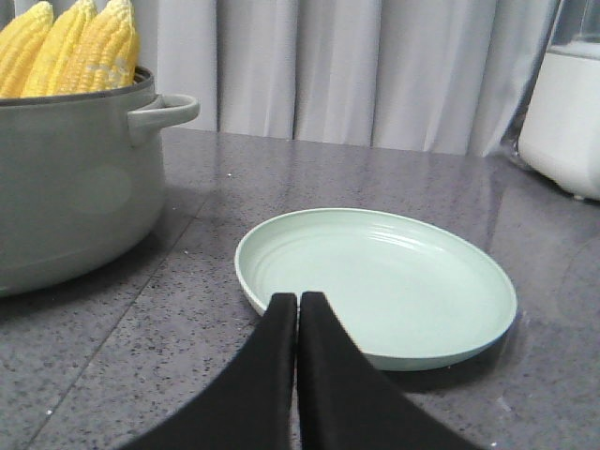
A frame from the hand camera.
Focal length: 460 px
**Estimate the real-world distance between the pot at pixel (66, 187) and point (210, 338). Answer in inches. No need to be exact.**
5 in

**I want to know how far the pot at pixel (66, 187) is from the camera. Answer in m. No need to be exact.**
0.29 m

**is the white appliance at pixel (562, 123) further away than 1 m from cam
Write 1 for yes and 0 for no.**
0

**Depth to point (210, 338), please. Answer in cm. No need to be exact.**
29 cm

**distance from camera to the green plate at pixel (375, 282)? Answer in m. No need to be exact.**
0.36 m

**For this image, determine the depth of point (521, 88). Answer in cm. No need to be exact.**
70 cm

